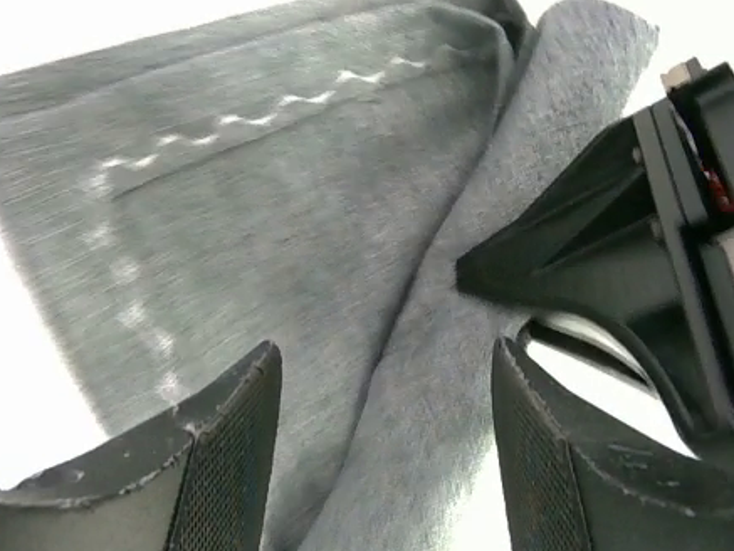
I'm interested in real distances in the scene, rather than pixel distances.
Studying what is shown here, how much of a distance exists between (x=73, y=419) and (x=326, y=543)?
0.084 metres

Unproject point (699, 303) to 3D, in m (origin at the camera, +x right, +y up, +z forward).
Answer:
(0.066, -0.005, 0.128)

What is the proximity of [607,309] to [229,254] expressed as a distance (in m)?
0.109

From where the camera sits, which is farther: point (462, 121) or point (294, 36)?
point (462, 121)

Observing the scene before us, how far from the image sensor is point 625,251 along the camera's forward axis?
173 mm

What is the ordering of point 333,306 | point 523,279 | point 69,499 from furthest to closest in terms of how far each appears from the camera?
1. point 333,306
2. point 523,279
3. point 69,499

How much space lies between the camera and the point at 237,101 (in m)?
0.198

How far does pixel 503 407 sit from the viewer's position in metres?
0.128

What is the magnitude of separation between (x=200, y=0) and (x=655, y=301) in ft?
0.494

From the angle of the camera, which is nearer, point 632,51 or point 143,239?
point 143,239

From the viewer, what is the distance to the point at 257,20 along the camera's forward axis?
0.203 m

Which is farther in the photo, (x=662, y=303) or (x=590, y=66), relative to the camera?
(x=590, y=66)

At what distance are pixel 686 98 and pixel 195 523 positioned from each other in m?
0.147

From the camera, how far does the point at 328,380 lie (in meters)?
0.216

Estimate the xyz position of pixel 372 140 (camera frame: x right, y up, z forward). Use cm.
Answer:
(0.2, 4.7, 22.7)

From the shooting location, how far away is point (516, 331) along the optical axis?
21.8 centimetres

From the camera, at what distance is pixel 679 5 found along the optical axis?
0.326 m

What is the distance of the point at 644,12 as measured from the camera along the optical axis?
1.017 feet

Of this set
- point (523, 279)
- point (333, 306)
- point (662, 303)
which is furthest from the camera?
point (333, 306)

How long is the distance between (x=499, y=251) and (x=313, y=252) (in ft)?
0.196

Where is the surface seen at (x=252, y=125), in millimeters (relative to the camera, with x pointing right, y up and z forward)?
(-35, 46, 201)

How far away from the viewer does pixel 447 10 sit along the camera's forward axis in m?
0.240

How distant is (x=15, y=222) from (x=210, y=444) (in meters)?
0.108
